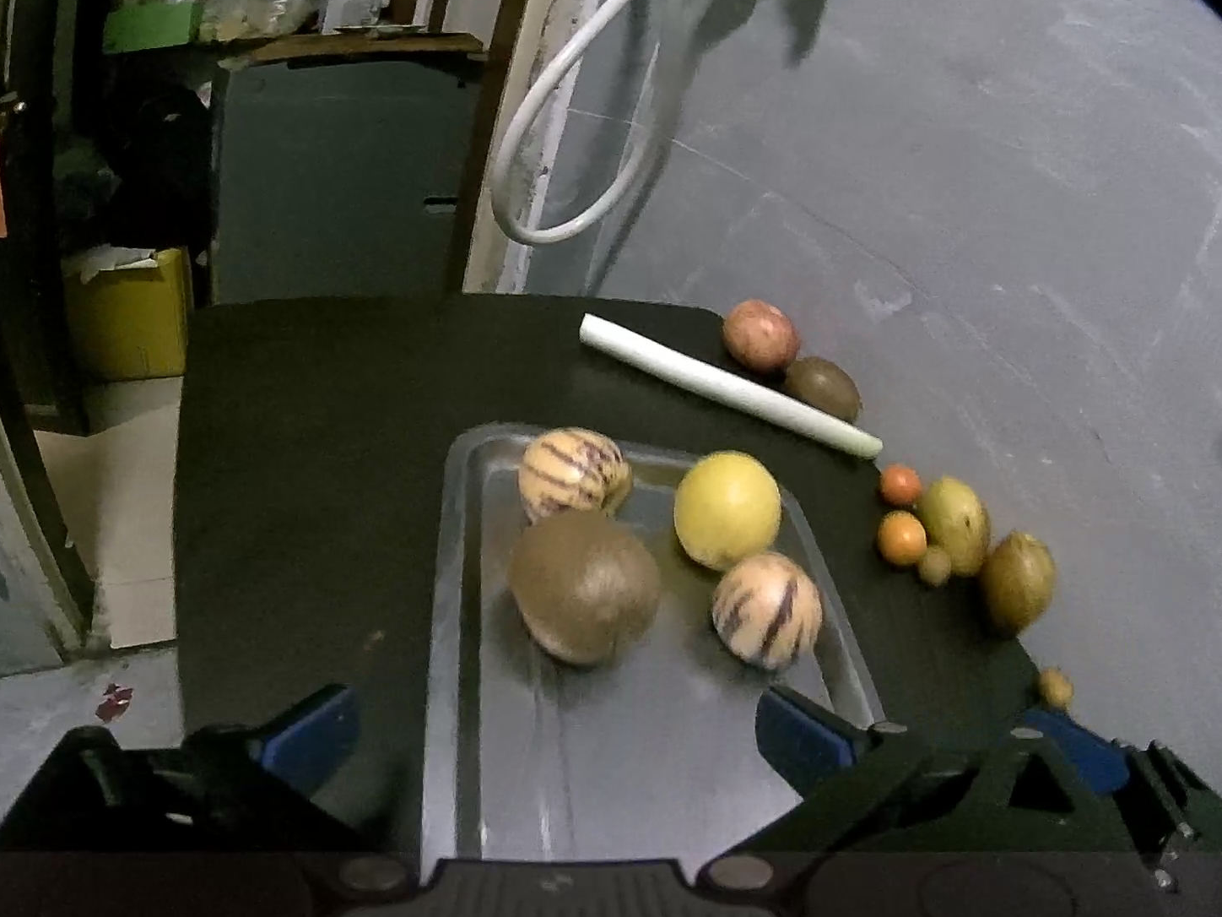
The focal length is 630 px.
To shift the view from the orange fruit near (900, 538) toward the kiwi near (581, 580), should the camera pan right or left? Left.
If the image were rotated 180 degrees in its own plane, which side of the orange fruit near (900, 538) would the kiwi be on, left or right? Right.
For the kiwi and the orange fruit near (900, 538) to be equally far from the camera by moving only the orange fruit near (900, 538), should the orange fruit near (900, 538) go away from the camera or toward the camera? Toward the camera.
If the camera fired its flash, would the kiwi catch less of that light than the orange fruit near (900, 538)? No.
